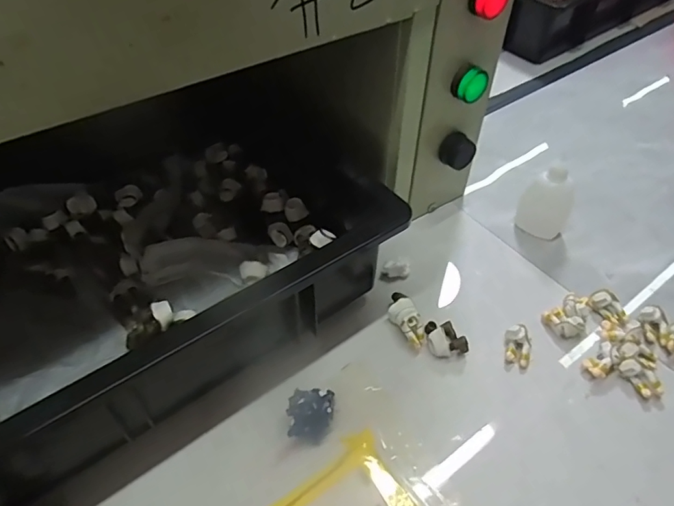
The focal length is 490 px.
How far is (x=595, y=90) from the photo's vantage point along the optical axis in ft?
2.06

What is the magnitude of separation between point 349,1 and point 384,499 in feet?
1.02

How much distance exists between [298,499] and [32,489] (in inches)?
6.85

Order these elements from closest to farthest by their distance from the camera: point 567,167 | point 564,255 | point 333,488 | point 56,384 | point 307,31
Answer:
point 307,31
point 333,488
point 56,384
point 564,255
point 567,167

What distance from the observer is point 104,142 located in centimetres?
47.9

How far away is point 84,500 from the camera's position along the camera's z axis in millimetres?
334

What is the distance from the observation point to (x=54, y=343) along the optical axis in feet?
1.27

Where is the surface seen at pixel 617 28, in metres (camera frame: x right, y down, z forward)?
(0.454, -0.362, 0.787)

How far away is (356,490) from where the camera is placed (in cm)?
32.3

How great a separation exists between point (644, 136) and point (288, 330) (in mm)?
486

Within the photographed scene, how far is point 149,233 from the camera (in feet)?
1.43

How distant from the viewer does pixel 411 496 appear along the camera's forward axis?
323 mm

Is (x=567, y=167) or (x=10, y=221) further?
(x=567, y=167)

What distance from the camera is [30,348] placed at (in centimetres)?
38.6

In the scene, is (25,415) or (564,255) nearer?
(25,415)

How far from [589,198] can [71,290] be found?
0.52 meters

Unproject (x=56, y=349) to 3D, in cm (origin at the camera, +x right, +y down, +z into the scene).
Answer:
(-21.6, 7.5, 38.5)

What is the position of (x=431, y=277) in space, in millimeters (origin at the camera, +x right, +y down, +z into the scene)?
(87, 22, 446)

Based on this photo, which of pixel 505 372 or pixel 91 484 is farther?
pixel 505 372

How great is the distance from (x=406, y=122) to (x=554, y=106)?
0.977 ft

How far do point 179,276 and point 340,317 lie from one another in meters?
0.14

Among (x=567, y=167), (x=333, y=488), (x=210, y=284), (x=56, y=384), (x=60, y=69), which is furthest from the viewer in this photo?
(x=567, y=167)

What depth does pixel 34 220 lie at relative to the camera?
1.472 ft
